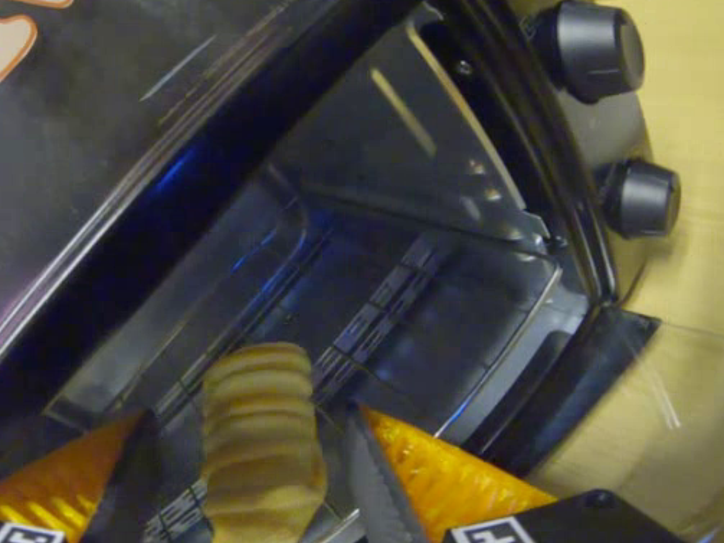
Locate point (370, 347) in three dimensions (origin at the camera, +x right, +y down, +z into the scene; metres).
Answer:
(0.006, 0.048, 0.256)

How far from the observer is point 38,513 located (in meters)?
0.067

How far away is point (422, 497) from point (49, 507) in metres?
0.081

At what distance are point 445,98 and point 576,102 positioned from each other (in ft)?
0.136

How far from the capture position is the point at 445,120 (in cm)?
14.9

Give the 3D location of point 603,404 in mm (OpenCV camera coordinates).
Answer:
(107, 65, 177)

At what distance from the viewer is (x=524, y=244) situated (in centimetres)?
18.8

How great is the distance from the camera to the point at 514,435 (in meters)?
0.170

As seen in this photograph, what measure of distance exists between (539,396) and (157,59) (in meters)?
0.568

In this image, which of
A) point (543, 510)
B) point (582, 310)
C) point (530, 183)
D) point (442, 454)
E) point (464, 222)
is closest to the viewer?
point (543, 510)

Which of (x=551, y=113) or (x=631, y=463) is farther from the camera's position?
(x=631, y=463)

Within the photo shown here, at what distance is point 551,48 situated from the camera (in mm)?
110

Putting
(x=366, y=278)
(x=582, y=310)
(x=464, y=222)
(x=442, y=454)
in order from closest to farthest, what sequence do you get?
(x=442, y=454) < (x=582, y=310) < (x=464, y=222) < (x=366, y=278)

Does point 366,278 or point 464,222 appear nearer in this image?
point 464,222

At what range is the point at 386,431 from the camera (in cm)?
12.7

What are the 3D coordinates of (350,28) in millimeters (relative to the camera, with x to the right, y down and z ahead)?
(0, -53, 80)

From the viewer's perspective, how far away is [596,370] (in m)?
0.172

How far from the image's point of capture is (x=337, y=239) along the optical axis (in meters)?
0.323

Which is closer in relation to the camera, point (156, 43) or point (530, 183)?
point (530, 183)

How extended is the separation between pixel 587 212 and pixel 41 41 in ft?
1.904

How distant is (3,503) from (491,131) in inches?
6.79

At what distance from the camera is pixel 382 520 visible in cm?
9.9
